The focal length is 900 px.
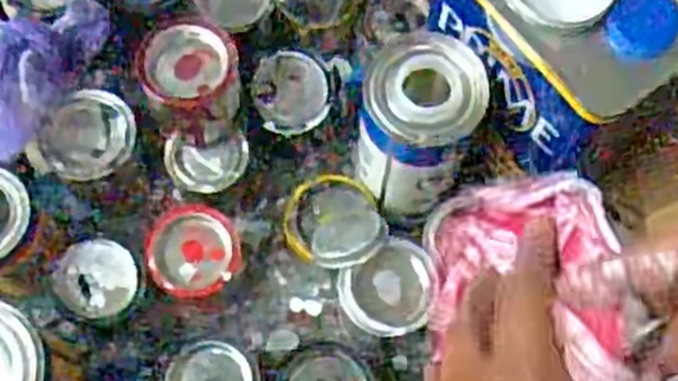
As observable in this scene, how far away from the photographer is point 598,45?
0.575 meters

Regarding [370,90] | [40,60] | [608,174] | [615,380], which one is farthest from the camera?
[40,60]

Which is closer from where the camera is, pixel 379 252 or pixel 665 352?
pixel 665 352

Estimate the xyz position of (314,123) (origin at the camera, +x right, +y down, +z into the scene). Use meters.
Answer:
(-0.020, -0.054, 0.731)

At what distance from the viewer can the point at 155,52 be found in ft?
2.190

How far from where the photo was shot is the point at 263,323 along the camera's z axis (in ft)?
2.451

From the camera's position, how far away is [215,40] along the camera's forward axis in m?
0.677

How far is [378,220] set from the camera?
2.216 feet

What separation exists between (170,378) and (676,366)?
17.14 inches

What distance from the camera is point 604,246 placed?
1.111 feet

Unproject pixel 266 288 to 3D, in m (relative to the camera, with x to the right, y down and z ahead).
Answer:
(-0.060, 0.082, 0.757)

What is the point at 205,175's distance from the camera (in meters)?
0.722

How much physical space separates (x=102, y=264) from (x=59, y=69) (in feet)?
0.512

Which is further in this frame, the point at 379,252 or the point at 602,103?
the point at 379,252

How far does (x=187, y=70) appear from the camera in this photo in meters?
0.672

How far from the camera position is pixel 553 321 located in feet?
1.099

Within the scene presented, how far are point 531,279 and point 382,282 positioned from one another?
334 millimetres

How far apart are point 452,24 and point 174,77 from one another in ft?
0.677

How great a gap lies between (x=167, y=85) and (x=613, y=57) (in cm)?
31.4

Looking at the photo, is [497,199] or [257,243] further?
[257,243]

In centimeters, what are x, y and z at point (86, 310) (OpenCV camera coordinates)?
(-18.7, 8.9, 67.2)

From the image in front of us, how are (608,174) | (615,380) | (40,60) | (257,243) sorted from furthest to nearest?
1. (257,243)
2. (40,60)
3. (608,174)
4. (615,380)

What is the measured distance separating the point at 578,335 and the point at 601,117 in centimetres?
26.7
